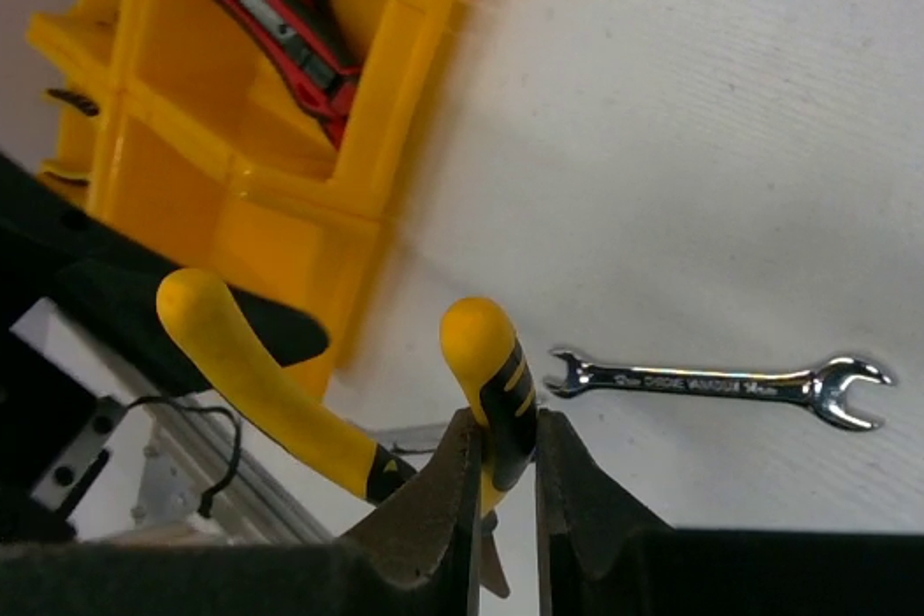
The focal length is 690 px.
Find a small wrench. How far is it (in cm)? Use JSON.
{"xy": [817, 390], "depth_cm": 26.2}
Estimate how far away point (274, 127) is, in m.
0.420
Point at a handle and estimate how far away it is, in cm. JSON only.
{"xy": [482, 351], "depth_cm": 12.2}
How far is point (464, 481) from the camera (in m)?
0.099
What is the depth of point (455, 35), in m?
0.353
